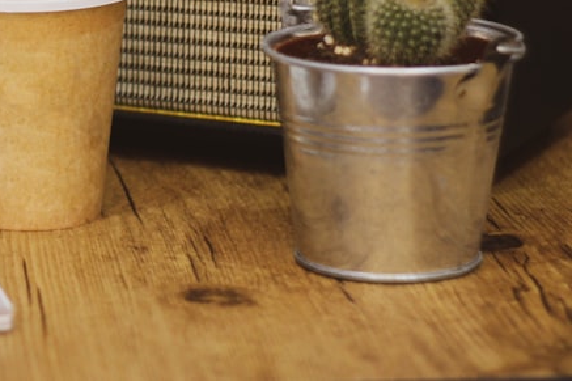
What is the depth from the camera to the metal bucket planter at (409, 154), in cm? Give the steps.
Opposite edges: (303, 0), (303, 266)
True size across the line of sight ≈ 10.1 cm
Size in pixels = 266 - 0 = 266 px
Focal length ≈ 3440 px
Depth = focal length × true size / size in pixels = 3440 × 10.1 / 266 = 130.6 cm
